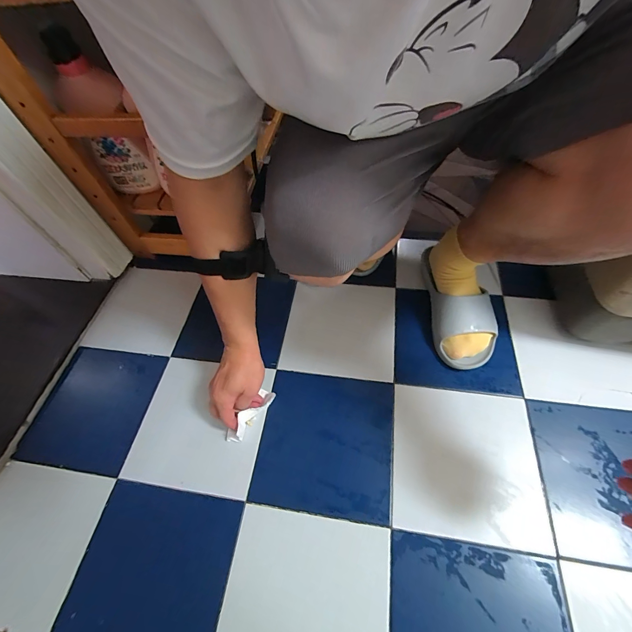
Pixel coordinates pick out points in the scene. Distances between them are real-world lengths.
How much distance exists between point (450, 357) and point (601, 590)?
1.042ft

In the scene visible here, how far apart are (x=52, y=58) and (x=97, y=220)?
0.249 metres

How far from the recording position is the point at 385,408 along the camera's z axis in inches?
19.47

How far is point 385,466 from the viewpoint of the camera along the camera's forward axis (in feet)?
1.477

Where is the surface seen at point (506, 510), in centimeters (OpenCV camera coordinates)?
(25.3, 25.8, 41.1)

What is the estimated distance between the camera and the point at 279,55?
0.191m

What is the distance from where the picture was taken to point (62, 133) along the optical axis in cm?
47.7

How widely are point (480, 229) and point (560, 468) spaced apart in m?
0.352

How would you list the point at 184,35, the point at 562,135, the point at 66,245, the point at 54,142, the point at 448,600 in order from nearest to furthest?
the point at 184,35, the point at 562,135, the point at 448,600, the point at 54,142, the point at 66,245

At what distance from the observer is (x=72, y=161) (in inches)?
20.30

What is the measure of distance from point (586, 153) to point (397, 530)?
1.467ft

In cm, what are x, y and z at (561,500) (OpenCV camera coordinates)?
(32.8, 24.7, 41.4)

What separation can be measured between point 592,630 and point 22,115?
98.8 centimetres

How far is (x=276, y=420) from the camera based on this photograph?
49.1 cm

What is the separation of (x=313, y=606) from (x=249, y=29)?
0.567m

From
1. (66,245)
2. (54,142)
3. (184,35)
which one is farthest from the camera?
(66,245)

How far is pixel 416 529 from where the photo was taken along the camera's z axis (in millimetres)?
407

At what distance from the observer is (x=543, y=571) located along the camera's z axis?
1.254 feet

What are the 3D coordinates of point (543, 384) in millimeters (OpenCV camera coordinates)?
(368, 110, 502)

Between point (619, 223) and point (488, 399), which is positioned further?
point (488, 399)

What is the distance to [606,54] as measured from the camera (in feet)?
0.676

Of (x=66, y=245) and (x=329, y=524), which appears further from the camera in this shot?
(x=66, y=245)

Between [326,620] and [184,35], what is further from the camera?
[326,620]
